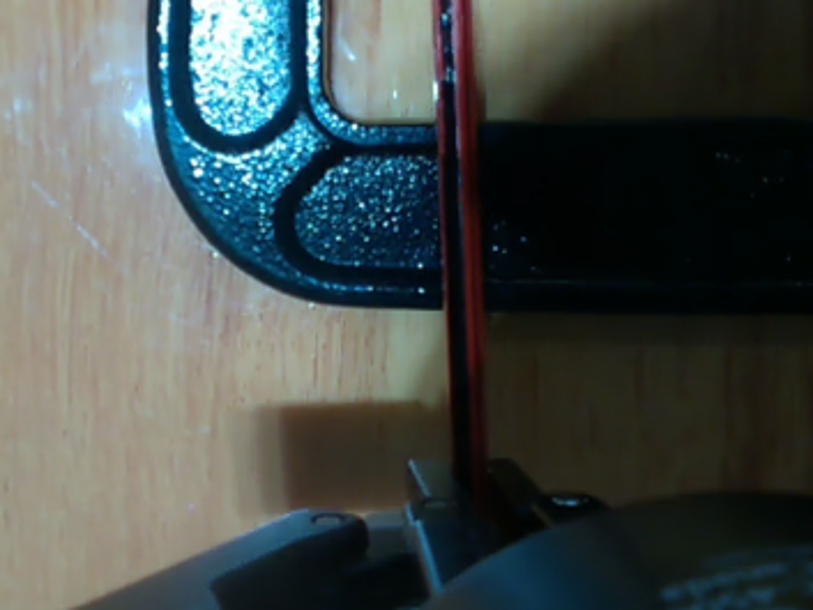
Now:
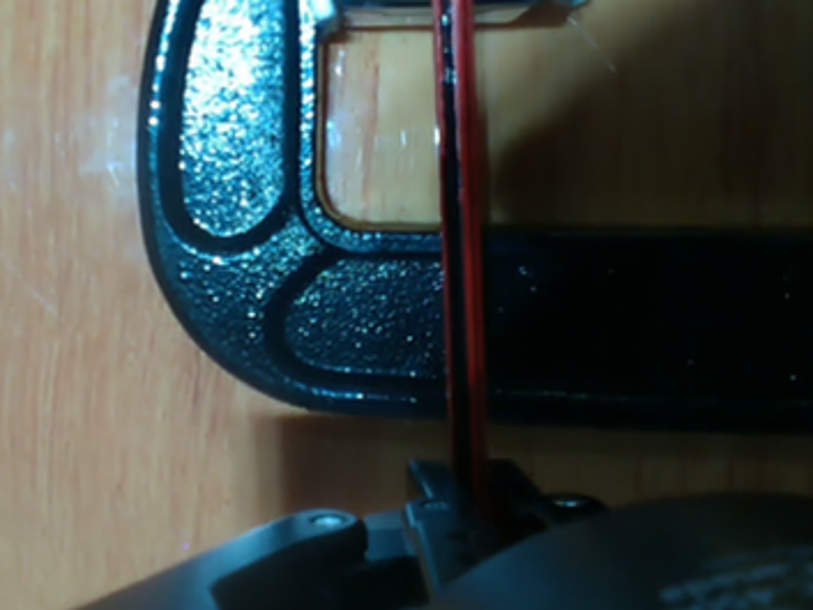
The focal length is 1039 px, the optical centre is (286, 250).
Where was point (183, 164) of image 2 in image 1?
[192, 65]
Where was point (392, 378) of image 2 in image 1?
[401, 271]
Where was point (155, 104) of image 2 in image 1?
[164, 6]
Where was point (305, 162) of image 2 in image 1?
[312, 57]
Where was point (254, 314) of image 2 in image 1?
[265, 210]
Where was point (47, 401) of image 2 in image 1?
[64, 306]
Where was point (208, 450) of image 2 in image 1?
[222, 349]
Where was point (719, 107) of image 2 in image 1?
out of view
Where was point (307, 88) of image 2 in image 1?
out of view
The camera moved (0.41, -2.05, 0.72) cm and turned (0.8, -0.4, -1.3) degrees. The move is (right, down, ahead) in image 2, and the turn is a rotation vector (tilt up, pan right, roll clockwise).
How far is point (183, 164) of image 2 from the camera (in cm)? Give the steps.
Match in image 1: (192, 65)
Lens distortion: small
With the camera's turn undone = (192, 65) rotated by (-0.8, 0.4, 1.3) degrees = (204, 78)
Disparity in y = 78 - 164 = -86 px
Pixels from centre = 78 - 250 = -172 px
Depth = (focal length · move down - pixels from centre · move ahead) / disparity = (1039 · (-2.05) - (-172) · 0.72) / (-86) = (-2129.95 - (-123.84)) / (-86) = -2006.11 / (-86) = 23.3 cm
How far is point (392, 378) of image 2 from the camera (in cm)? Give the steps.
Match in image 1: (401, 271)
Lens distortion: small
With the camera's turn undone = (401, 271) rotated by (-0.8, 0.4, 1.3) degrees = (408, 288)
Disparity in y = 288 - 378 = -90 px
Pixels from centre = 288 - 250 = 38 px
Depth = (focal length · move down - pixels from centre · move ahead) / disparity = (1039 · (-2.05) - 38 · 0.72) / (-90) = (-2129.95 - 27.36) / (-90) = -2157.31 / (-90) = 24.0 cm
